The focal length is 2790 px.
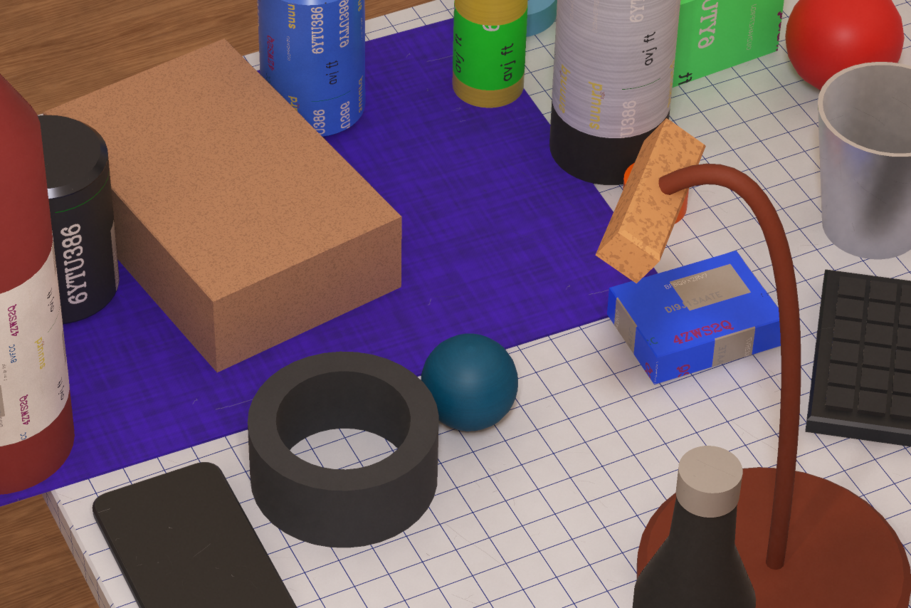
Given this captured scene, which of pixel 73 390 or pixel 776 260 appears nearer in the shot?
pixel 776 260

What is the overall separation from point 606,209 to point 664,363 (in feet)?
0.51

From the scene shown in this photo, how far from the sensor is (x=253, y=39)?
3.04 metres

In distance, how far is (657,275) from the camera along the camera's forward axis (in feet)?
5.55

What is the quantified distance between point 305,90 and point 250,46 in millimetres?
1269

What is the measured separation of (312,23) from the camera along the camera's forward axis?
1.74 metres

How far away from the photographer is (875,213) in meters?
1.71

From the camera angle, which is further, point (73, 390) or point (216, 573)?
point (73, 390)

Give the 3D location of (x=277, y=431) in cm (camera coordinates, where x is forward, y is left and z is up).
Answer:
(156.3, 10.0, -7.1)

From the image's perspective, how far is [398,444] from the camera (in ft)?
5.31

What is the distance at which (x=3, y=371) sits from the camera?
1.52m

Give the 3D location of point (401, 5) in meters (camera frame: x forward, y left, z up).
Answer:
(3.088, 0.060, 0.331)

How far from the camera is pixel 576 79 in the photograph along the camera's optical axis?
1736mm

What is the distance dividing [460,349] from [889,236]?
0.30 meters

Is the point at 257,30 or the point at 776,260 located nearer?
the point at 776,260

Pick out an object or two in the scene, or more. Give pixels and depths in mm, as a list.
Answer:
- ball (470, 381): 1592 mm

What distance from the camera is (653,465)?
5.299ft

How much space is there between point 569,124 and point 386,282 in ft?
0.54
